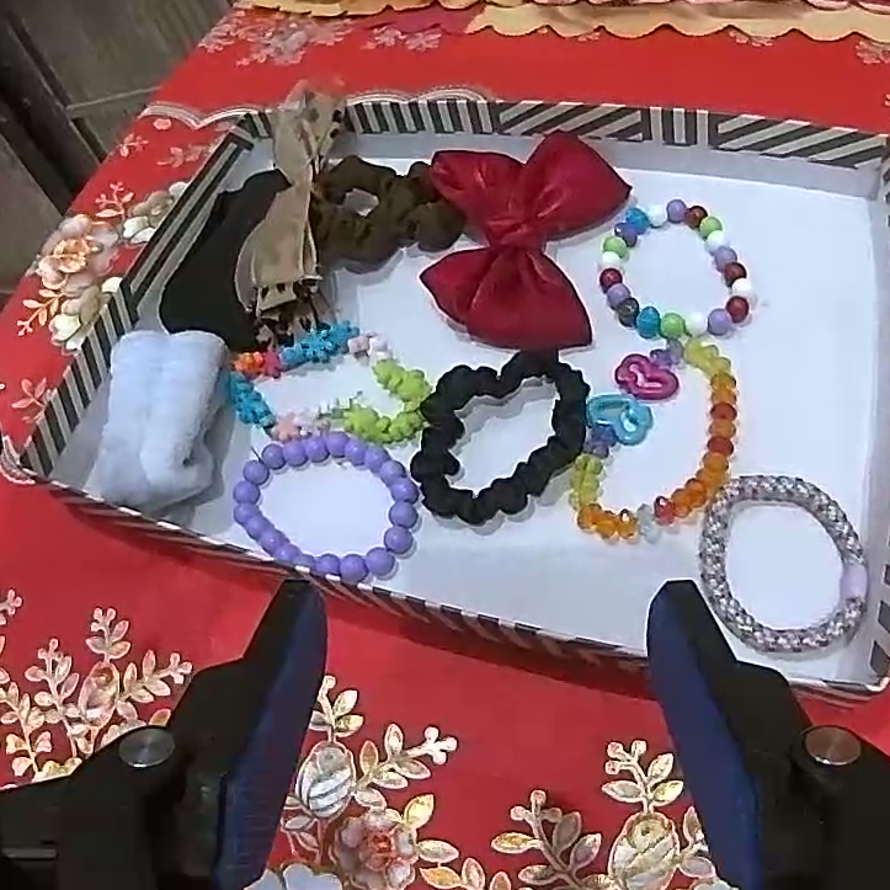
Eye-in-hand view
Compared to the red bow, is the black scrunchie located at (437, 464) down or up on screen? -> Down.
Does the black scrunchie have a width above 50 millimetres? (Y/N) -> Y.
